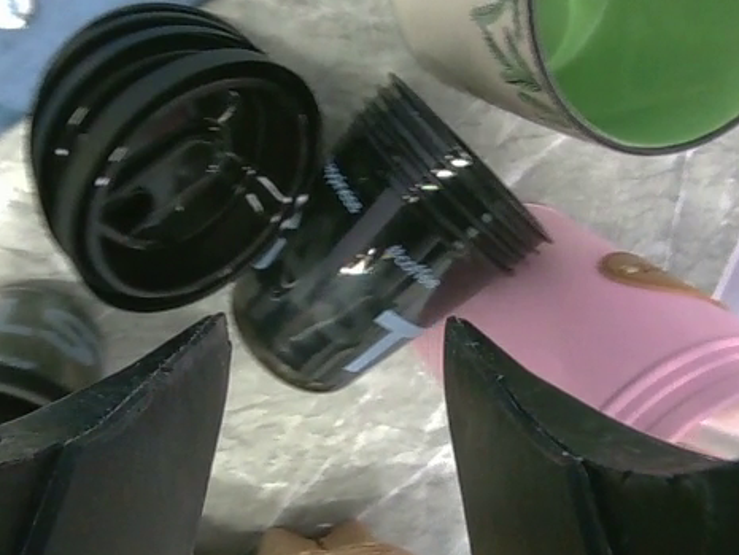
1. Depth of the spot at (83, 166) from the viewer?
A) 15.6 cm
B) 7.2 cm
A) 15.6 cm
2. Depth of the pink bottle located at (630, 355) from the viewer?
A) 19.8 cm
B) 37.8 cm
A) 19.8 cm
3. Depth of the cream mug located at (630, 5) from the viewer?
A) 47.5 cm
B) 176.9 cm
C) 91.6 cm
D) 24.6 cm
D) 24.6 cm
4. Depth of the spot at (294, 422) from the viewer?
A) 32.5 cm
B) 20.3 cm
A) 32.5 cm
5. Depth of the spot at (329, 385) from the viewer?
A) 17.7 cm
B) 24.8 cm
B) 24.8 cm
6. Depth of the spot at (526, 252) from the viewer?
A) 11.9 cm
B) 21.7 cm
B) 21.7 cm
